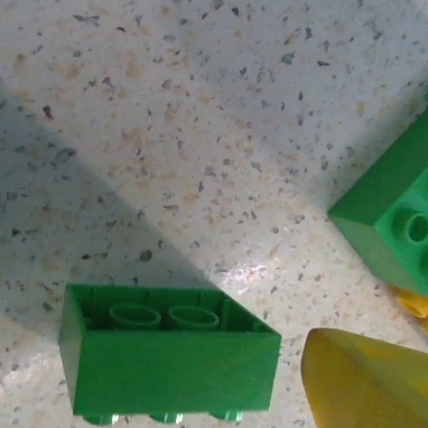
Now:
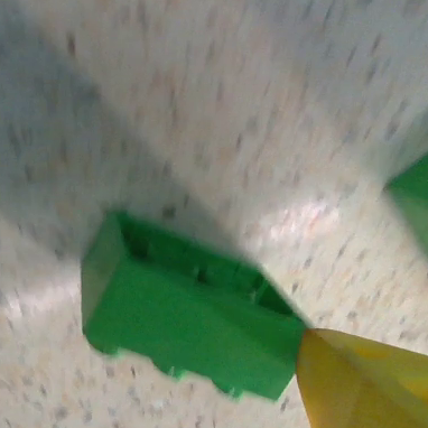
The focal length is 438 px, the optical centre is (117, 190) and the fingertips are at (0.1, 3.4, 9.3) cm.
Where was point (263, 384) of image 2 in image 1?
[254, 401]
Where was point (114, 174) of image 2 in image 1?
[94, 225]
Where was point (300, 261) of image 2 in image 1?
[266, 291]
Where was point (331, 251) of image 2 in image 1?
[291, 278]
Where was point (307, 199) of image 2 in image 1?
[264, 233]
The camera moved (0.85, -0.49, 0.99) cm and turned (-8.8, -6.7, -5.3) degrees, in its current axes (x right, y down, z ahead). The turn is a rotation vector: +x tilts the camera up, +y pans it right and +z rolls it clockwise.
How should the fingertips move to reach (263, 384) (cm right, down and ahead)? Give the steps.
Match in image 1: (254, 401)
Lens distortion: small
Corrected for the turn = (254, 401) rotated by (8.8, 6.7, 5.3) degrees = (285, 343)
Parallax in y = 343 - 384 = -41 px
Pixels from centre = 343 - 190 = 153 px
Depth = (focal length * move down - pixels from centre * move ahead) / parallax = (438 * (-0.49) - 153 * 0.99) / (-41) = (-214.62 - 151.47) / (-41) = -366.09 / (-41) = 8.9 cm
Right of the camera = (x - centre x) * depth / focal length = (263 - 117) * 8.9 / 438 = 3.0 cm
Down from the camera = (y - centre y) * depth / focal length = (384 - 190) * 8.9 / 438 = 3.9 cm
From the fingertips = (right, down, depth) - fingertips = (3.0, 3.9, 8.9) - (0.1, 3.4, 9.3) = (2.9, 0.5, -0.4) cm
If I closed now, would that point be between the fingertips? maybe
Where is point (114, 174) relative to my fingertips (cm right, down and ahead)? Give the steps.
Match in image 1: (94, 225)
Lens distortion: small
Corrected for the turn = (94, 225) rotated by (8.8, 6.7, 5.3) degrees = (145, 158)
Parallax in x = 145 - 114 = 31 px
Pixels from centre = 145 - 117 = 28 px
Depth = (focal length * move right - pixels from centre * move ahead) / parallax = (438 * 0.85 - 28 * 0.99) / 31 = (372.3 - 27.72) / 31 = 344.58 / 31 = 11.1 cm
Right of the camera = (x - centre x) * depth / focal length = (114 - 117) * 11.1 / 438 = -0.1 cm
Down from the camera = (y - centre y) * depth / focal length = (174 - 190) * 11.1 / 438 = -0.4 cm
From the fingertips = (right, down, depth) - fingertips = (-0.1, -0.4, 11.1) - (0.1, 3.4, 9.3) = (-0.2, -3.8, 1.8) cm
If I closed now, would that point be between the fingertips? no
